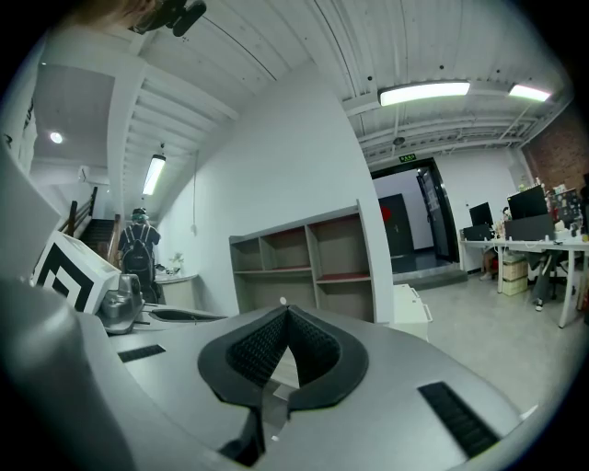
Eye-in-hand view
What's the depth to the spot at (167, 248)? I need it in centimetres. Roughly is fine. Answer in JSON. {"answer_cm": 231}
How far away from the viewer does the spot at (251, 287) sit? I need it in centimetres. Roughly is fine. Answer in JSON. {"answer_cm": 100}
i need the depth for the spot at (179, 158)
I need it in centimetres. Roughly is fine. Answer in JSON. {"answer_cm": 172}
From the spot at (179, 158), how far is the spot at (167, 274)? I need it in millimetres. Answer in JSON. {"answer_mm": 1803}
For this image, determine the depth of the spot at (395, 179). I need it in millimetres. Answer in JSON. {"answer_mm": 3327}
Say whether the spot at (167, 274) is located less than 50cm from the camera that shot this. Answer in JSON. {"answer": false}
